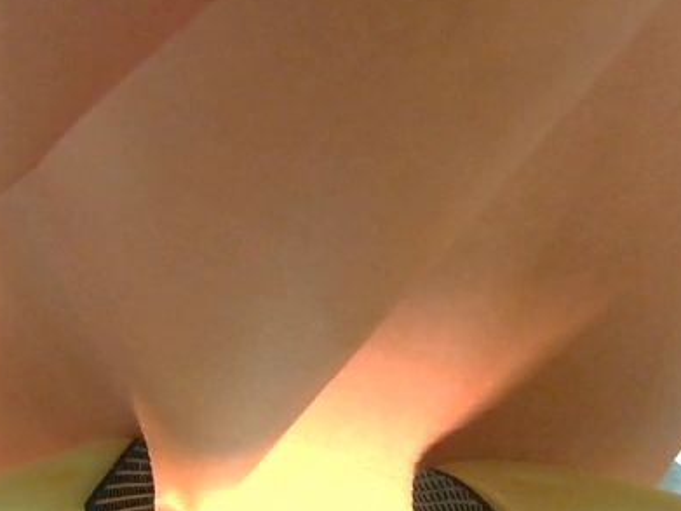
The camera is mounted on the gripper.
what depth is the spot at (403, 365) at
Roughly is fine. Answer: 3 inches
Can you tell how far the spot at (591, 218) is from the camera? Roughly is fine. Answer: 3 inches
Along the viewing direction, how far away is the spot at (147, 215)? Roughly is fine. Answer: 3 inches
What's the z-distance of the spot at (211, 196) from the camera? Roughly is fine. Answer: 3 inches
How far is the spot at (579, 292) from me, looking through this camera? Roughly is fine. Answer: 3 inches
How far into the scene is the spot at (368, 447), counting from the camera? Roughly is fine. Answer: 3 inches
